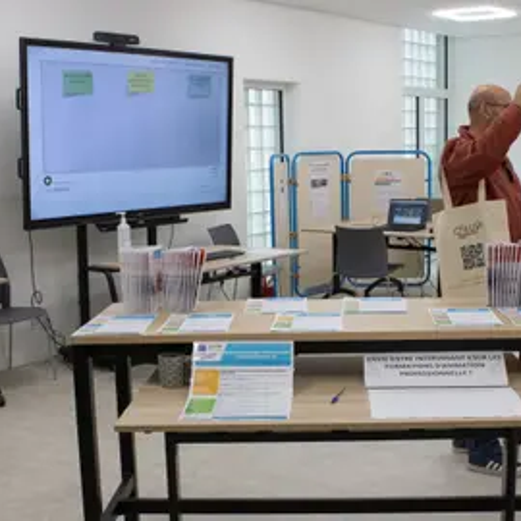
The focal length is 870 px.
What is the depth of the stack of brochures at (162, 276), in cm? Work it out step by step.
Endpoints: (120, 279), (201, 279)
True size ≈ 24.1 cm
Size in the image = 201 - 120 = 81 px
Depth = focal length × true size / size in the image = 870 × 24.1 / 81 = 258.9 cm
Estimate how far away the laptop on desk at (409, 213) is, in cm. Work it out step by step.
Endpoints: (387, 214), (431, 214)
True size ≈ 35.4 cm
Size in the image = 431 - 387 = 44 px
Depth = focal length × true size / size in the image = 870 × 35.4 / 44 = 700.0 cm
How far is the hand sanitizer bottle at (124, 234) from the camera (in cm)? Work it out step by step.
Endpoints: (122, 212), (124, 249)
True size ≈ 13.0 cm
Size in the image = √((124 - 122)² + (249 - 212)²) = 37 px
Depth = focal length × true size / size in the image = 870 × 13.0 / 37 = 305.7 cm
